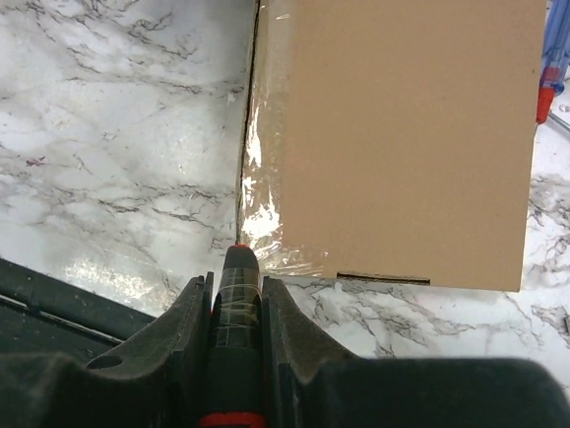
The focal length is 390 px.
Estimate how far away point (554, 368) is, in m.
0.313
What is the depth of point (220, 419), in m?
0.088
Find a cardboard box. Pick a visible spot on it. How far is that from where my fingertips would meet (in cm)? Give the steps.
Where the fingertips would meet: at (242, 290), depth ≈ 14.9 cm
Cardboard box: at (391, 117), depth ≈ 23.6 cm
Forward = object depth - fingertip depth = 23.6 - 14.9 = 8.7 cm
Right of the fingertips ≈ 8.8 cm
Down from the fingertips ≈ -9.4 cm
Straight-line distance = sqrt(forward^2 + right^2 + down^2) = sqrt(8.7^2 + 8.8^2 + (-9.4)^2) = 15.5 cm
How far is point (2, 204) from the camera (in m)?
0.285
